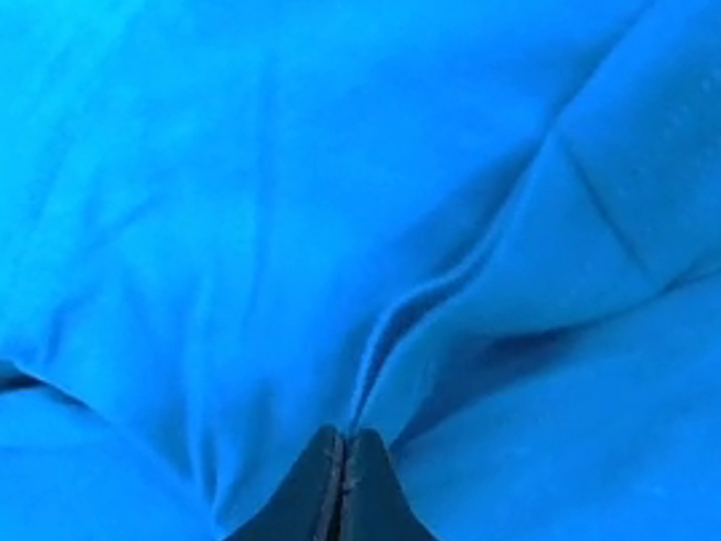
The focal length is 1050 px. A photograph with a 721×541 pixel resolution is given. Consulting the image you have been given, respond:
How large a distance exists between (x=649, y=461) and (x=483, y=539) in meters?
0.031

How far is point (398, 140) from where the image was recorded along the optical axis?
0.162 metres

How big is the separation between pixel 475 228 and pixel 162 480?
0.063m

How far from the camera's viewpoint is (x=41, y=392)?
16.2 cm

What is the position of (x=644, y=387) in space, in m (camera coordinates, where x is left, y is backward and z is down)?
(-0.048, -0.174, 0.020)

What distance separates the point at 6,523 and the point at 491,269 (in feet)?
0.281

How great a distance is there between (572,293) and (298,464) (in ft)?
0.195

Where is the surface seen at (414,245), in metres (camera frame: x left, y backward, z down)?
(-0.008, -0.163, -0.004)

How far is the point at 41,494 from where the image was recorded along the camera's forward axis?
0.164 m

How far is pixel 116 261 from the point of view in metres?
0.160

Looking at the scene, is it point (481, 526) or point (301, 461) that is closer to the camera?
point (301, 461)

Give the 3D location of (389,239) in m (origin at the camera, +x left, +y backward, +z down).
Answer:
(-0.005, -0.162, -0.005)

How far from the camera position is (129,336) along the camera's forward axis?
16.0 centimetres

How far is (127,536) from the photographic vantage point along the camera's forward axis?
165mm

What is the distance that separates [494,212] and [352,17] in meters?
0.037

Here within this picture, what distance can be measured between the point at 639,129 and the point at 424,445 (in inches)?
2.39

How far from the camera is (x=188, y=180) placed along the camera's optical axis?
0.161 metres

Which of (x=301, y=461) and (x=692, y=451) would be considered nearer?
(x=301, y=461)

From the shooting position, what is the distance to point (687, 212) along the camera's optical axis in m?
0.165

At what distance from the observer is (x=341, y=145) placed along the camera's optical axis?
0.162 m

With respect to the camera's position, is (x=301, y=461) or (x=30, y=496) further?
(x=30, y=496)
